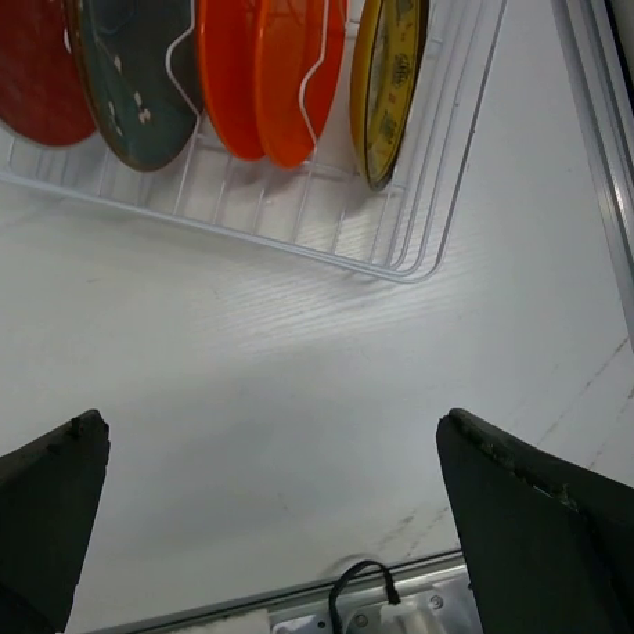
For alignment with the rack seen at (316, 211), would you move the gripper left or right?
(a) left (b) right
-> (b) right
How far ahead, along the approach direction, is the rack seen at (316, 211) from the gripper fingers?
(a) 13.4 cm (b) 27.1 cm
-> (b) 27.1 cm
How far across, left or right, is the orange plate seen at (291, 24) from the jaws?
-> right: 1.2 cm
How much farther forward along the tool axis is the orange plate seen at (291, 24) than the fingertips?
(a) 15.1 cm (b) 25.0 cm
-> (b) 25.0 cm
